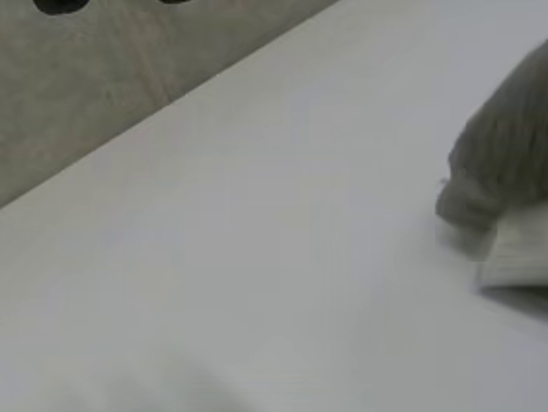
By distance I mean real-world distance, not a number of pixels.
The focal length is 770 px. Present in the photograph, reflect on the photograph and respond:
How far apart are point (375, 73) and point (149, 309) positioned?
29.5 cm

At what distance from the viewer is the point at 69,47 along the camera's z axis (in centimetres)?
68.2

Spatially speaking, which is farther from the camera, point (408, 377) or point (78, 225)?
point (78, 225)

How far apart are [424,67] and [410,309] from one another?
29.3 centimetres

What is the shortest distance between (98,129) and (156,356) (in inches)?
13.98

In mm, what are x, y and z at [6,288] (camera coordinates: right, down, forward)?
(-189, 58, 525)

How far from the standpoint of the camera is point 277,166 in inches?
21.62

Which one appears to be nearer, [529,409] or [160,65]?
[529,409]

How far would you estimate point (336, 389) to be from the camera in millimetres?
343

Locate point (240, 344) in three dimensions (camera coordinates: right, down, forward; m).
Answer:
(-0.017, 0.071, 0.392)

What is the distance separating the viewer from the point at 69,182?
25.90 inches

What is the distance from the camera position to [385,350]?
35.4 cm

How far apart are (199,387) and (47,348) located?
121 mm

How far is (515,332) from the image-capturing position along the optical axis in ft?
1.097

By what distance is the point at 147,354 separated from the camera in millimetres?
409

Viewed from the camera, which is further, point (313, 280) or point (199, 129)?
point (199, 129)

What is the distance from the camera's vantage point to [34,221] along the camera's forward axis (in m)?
0.608

